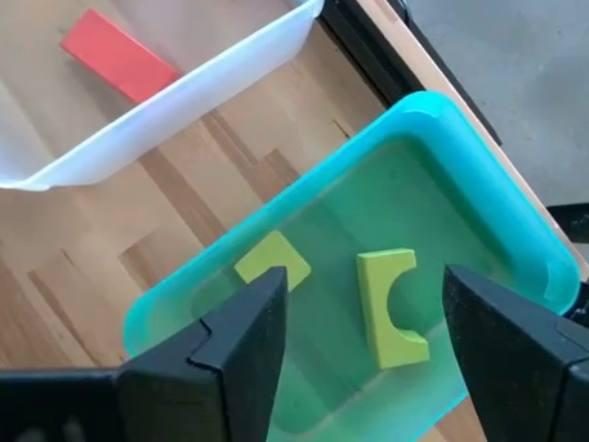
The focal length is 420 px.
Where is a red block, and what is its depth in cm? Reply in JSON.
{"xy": [97, 43], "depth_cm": 23.4}
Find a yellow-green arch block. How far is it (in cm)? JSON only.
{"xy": [397, 345], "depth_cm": 22.9}
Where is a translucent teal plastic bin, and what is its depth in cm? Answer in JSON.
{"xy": [413, 190], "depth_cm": 26.2}
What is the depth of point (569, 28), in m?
1.20
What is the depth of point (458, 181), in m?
0.25
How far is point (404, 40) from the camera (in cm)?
25.6
